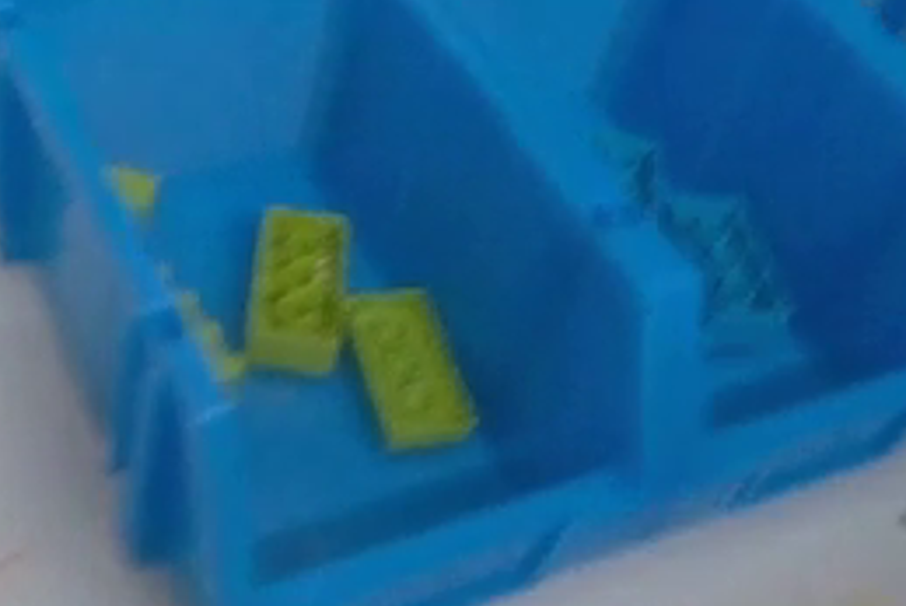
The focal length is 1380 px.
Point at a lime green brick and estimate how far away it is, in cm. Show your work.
Pixel: (411, 369)
Edge pixels: (364, 384), (449, 351)
Size in the image = sqrt((449 - 364)^2 + (384 - 351)^2) = 91 px
Real size: about 3.4 cm
Distance = focal length * real size / size in the image = 1380 * 3.4 / 91 = 51.6 cm
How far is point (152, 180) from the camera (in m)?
0.51
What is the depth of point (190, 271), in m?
0.52
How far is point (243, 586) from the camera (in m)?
0.36
